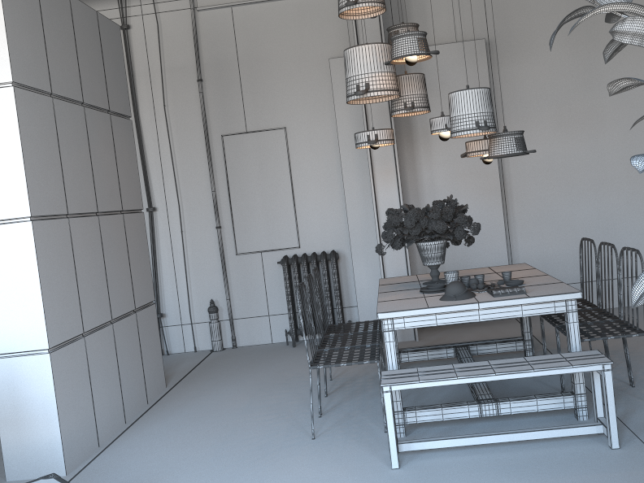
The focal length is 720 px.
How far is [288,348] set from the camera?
25.2ft

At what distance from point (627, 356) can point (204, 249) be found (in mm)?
4710

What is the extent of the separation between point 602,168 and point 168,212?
4.75 meters

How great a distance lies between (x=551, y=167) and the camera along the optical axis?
7.67m

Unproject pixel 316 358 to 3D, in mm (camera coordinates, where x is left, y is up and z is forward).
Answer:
(35, -787, 4846)

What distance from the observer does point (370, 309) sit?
7.77 metres

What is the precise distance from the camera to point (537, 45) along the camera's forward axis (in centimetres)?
759

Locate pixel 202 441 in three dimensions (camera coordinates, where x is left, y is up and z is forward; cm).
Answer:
(81, -134, 489)

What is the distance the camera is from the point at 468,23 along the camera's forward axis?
765 cm

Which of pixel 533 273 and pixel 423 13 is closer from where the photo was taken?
pixel 533 273

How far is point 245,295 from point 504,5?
4208 millimetres

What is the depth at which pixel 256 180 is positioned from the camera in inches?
313

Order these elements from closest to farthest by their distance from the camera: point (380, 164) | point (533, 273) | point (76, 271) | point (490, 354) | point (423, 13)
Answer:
point (76, 271) < point (533, 273) < point (490, 354) < point (380, 164) < point (423, 13)

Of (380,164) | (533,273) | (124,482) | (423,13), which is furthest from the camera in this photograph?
(423,13)

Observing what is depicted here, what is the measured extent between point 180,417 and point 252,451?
117cm

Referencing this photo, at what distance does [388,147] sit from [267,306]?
2.26m

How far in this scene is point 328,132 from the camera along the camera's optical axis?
7.85m

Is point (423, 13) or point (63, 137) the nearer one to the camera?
point (63, 137)

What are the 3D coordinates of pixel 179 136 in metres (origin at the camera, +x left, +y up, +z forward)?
(1.58, 1.16, 8.01)

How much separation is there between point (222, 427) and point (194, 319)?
3.10 metres

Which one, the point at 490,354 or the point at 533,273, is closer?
the point at 533,273

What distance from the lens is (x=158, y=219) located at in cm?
809

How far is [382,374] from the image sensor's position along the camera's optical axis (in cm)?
415
